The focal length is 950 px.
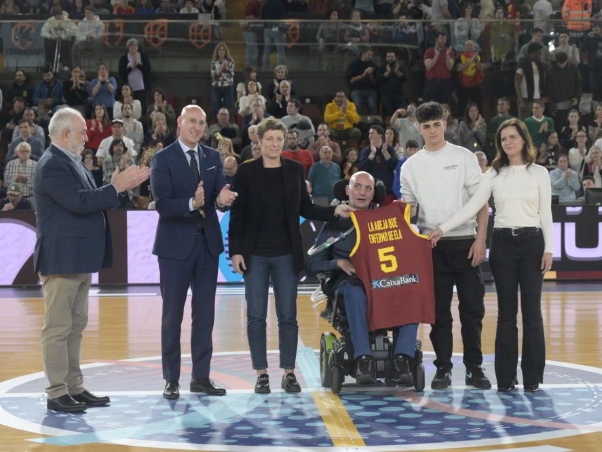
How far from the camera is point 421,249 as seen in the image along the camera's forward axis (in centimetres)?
648

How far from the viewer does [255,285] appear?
6553 mm

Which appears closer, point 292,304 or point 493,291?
point 292,304

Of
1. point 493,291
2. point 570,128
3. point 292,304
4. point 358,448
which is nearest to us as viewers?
point 358,448

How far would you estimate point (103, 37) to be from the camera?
17.2m

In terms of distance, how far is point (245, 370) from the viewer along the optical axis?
7302mm

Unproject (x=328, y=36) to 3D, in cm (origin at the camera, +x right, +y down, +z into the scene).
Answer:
(51, -346, 1733)

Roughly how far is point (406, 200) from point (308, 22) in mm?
11141

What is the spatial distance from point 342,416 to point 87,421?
154 centimetres

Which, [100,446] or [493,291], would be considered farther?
[493,291]

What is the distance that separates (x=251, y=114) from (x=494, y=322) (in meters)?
7.48

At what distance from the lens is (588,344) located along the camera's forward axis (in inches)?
322

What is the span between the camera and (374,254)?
21.0ft

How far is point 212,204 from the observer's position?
6618 millimetres

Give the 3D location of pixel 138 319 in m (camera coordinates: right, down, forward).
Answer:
(-1.71, 0.98, 9.96)

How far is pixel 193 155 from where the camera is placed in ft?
21.5

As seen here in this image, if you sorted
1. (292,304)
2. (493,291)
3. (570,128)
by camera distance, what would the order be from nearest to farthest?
(292,304), (493,291), (570,128)

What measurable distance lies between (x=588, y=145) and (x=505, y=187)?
34.3ft

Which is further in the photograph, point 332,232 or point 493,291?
point 493,291

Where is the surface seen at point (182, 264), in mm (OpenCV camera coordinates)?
(-806, 258, 6422)

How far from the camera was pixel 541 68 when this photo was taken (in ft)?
56.1

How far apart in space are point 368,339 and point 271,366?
4.64 feet

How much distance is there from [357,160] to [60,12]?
21.4ft
